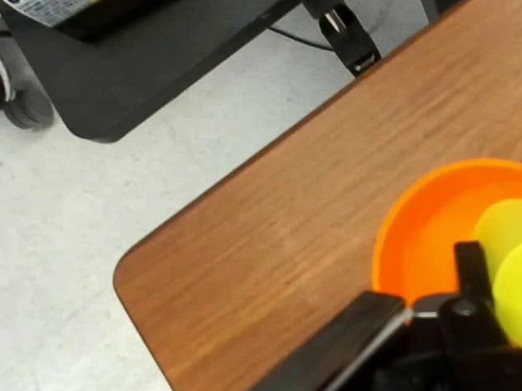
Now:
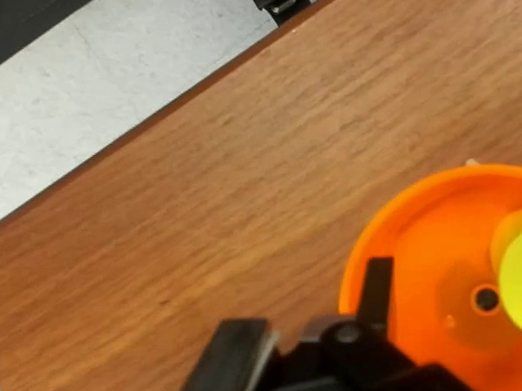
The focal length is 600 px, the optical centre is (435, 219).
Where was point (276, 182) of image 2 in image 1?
[375, 181]
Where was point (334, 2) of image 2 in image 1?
[417, 43]
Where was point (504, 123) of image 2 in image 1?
out of view
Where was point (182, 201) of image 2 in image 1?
[301, 200]
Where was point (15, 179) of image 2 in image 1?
[106, 253]
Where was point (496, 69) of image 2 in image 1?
out of view
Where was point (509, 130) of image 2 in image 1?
out of view
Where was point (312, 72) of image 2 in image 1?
[401, 96]
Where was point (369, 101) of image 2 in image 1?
[445, 115]
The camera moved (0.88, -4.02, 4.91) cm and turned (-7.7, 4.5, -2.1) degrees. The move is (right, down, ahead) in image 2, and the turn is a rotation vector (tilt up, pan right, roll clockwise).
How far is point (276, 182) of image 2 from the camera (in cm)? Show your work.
In image 1: (375, 181)
Lens distortion: small
Corrected for the turn = (375, 181) rotated by (7.7, -4.5, 2.1) degrees = (328, 95)
Disparity in y = 95 - 182 = -87 px
Pixels from centre = 95 - 219 = -124 px
Depth = (focal length × move down - pixels from centre × move ahead) / disparity = (600 × (-4.02) - (-124) × 4.91) / (-87) = (-2412 - (-608.84)) / (-87) = -1803.16 / (-87) = 20.7 cm
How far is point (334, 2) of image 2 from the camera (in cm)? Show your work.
In image 1: (417, 43)
Lens distortion: small
Corrected for the turn = (417, 43) rotated by (7.7, -4.5, 2.1) degrees = (376, -51)
Disparity in y = -51 - 2 = -53 px
Pixels from centre = -51 - 219 = -270 px
Depth = (focal length × move down - pixels from centre × move ahead) / disparity = (600 × (-4.02) - (-270) × 4.91) / (-53) = (-2412 - (-1325.7)) / (-53) = -1086.3 / (-53) = 20.5 cm
